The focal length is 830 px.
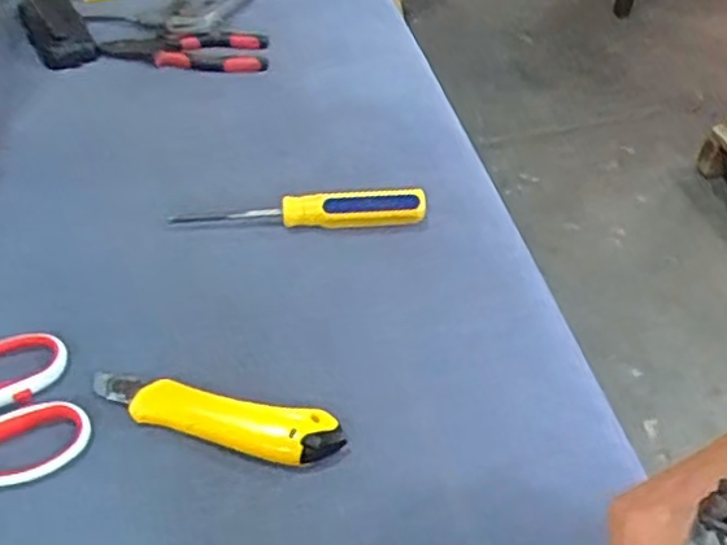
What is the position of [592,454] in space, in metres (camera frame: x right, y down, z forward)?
(0.154, 0.122, 0.549)

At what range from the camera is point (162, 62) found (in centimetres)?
80.2

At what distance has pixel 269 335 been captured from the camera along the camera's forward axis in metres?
0.603

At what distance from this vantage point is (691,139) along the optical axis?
6.203ft

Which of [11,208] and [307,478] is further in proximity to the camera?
[11,208]

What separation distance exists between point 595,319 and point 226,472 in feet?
3.944

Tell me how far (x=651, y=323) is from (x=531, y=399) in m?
1.110

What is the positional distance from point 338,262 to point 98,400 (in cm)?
20.9

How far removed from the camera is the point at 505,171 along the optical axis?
1.881 metres

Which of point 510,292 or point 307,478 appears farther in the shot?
point 510,292

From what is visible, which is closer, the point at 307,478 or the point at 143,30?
the point at 307,478

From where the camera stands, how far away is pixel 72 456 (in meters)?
0.518

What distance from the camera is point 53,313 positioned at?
60.3 centimetres

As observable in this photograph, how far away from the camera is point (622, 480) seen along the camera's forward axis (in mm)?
537

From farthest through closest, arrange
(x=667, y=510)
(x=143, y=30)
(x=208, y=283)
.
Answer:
1. (x=143, y=30)
2. (x=208, y=283)
3. (x=667, y=510)

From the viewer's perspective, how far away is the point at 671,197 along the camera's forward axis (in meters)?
1.803

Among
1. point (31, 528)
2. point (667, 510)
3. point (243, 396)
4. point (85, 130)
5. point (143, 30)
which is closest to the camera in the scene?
point (667, 510)

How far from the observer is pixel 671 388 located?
4.865 ft

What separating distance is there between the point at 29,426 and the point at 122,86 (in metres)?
0.364

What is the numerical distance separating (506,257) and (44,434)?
0.369 metres

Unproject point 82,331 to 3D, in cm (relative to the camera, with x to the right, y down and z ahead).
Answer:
(-19.9, 4.2, 59.3)

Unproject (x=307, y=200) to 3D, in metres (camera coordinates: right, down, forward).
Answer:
(-0.044, -0.057, 0.652)

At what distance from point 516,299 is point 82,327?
0.323 meters
